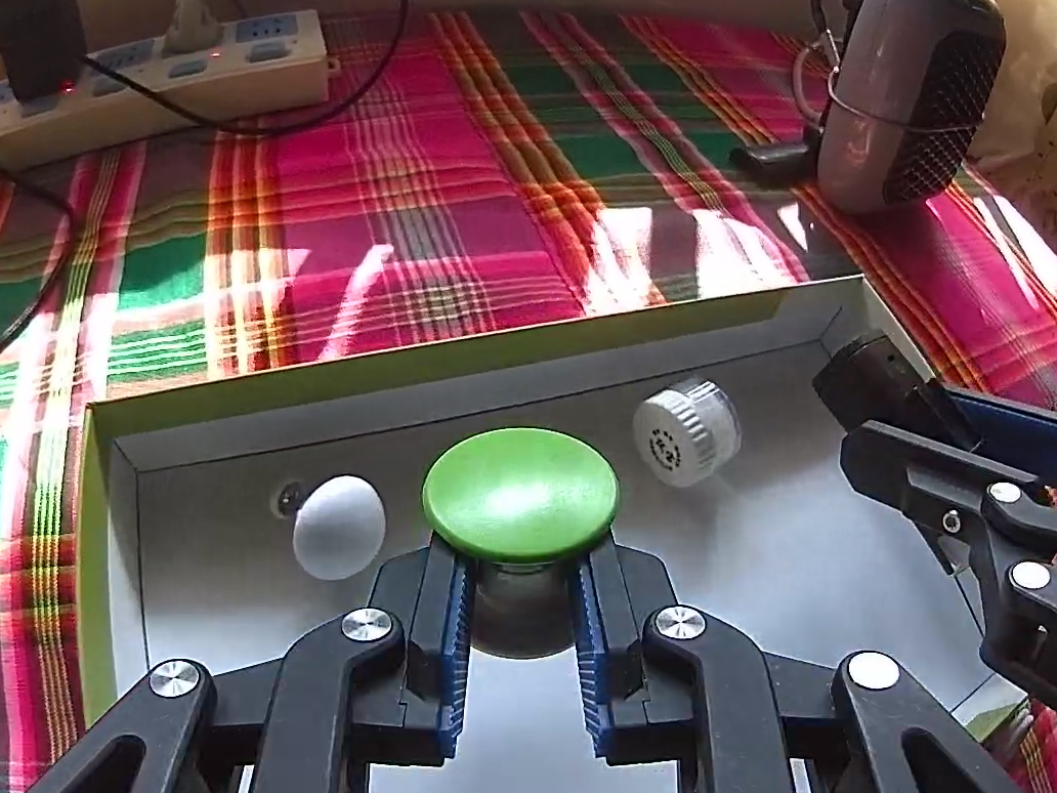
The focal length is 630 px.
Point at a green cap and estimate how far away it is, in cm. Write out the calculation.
Location: (508, 497)
Edge pixels: (422, 496), (618, 496)
Apparent span = 618 − 422 = 196 px
Physical span ≈ 3.2 cm
Depth = focal length × physical span ÷ apparent span = 630 × 3.2 ÷ 196 = 10.3 cm
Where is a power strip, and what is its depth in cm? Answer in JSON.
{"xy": [269, 63], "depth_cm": 26.5}
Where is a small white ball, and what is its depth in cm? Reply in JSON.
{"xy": [338, 539], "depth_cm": 13.4}
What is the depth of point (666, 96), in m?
0.34
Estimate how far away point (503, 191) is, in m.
0.26
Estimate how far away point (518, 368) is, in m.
0.17
